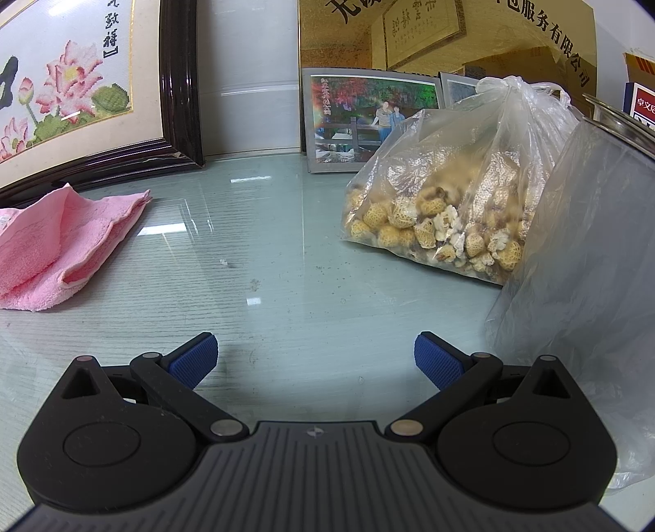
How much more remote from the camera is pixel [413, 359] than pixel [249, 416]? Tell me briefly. Roughly 23 millimeters.
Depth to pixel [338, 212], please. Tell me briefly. About 267 millimeters from the camera.
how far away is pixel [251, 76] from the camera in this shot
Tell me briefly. Depth: 351 millimeters.
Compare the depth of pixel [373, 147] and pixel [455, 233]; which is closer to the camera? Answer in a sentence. Pixel [455, 233] is nearer.
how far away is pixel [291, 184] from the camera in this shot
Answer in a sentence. It's roughly 312 millimeters from the lens.
